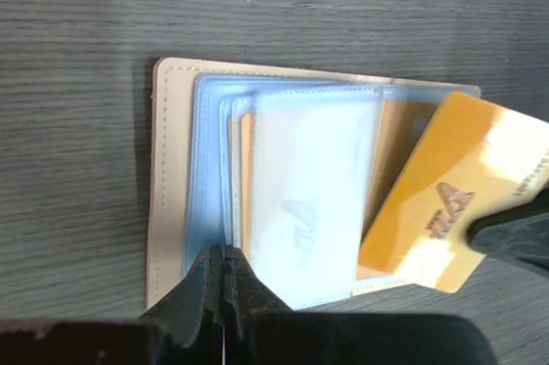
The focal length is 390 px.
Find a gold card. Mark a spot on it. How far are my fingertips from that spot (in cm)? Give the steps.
Where the fingertips would meet: pixel (221, 256), depth ≈ 14.9 cm
Gold card: pixel (479, 162), depth ≈ 15.6 cm
Ahead = object depth - fingertip depth = 15.6 - 14.9 = 0.7 cm
Right of the fingertips ≈ 10.3 cm
Down from the fingertips ≈ -3.7 cm
Straight-line distance = √(ahead² + right² + down²) = √(0.7² + 10.3² + (-3.7)²) = 11.0 cm
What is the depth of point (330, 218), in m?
0.156
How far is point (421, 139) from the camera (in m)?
0.158
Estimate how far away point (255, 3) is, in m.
0.136
